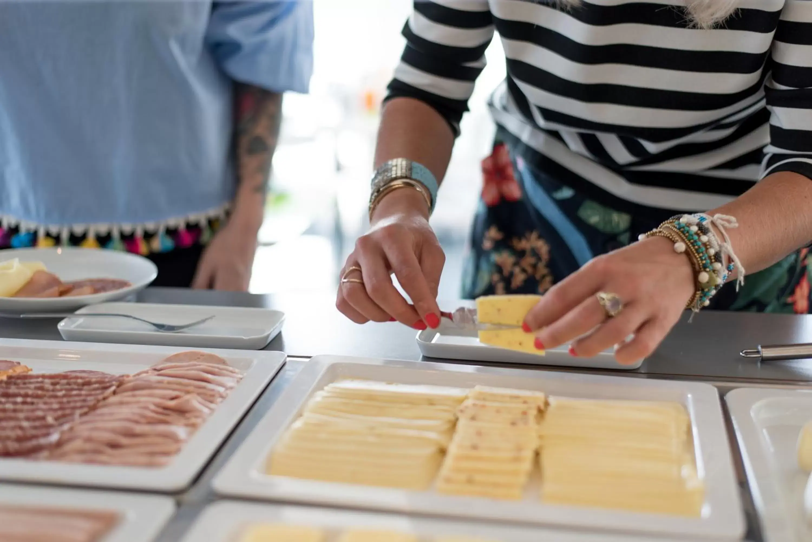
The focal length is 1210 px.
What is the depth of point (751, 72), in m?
1.189
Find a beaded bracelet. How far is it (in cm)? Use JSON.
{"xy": [701, 252], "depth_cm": 102.8}
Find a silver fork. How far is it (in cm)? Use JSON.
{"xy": [115, 315], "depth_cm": 122.8}
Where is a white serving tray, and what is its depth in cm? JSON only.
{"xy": [196, 337], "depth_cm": 117.4}
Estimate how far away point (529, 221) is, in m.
1.447
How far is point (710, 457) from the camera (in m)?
0.951
